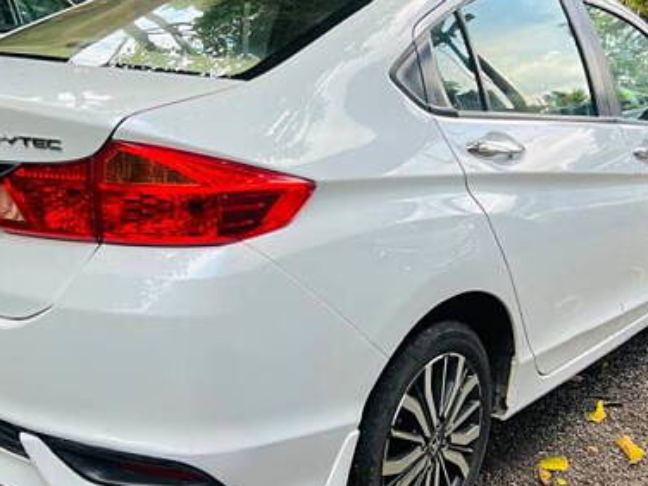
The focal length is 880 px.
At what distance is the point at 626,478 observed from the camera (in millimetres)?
2926

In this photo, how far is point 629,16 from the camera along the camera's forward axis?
349 centimetres

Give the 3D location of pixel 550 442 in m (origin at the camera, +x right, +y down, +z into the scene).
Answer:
(0.79, 0.69, 3.14)

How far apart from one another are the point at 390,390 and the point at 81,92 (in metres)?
0.99

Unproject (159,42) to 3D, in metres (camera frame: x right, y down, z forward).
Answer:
(-0.45, -0.55, 2.35)

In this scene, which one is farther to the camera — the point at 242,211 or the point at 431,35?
the point at 431,35

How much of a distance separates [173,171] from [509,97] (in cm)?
125

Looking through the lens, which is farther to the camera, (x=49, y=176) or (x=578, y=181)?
(x=578, y=181)

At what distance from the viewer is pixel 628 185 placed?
10.2 feet

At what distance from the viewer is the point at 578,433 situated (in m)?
3.22

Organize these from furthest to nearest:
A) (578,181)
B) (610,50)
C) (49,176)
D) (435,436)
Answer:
(610,50) > (578,181) > (435,436) > (49,176)

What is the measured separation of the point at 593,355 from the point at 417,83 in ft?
4.49

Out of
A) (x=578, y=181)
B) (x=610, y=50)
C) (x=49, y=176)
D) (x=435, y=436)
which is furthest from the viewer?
(x=610, y=50)

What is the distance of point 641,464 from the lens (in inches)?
119

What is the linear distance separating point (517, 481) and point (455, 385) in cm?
66

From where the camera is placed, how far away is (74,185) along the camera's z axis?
173cm

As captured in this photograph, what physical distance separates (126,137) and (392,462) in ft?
3.48

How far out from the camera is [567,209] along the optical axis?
271 centimetres

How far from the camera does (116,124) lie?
169 cm

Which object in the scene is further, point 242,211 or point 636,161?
point 636,161

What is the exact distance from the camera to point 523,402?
272 centimetres

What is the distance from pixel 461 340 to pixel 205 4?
124cm

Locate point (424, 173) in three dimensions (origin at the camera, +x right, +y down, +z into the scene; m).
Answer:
(0.24, -0.17, 2.13)
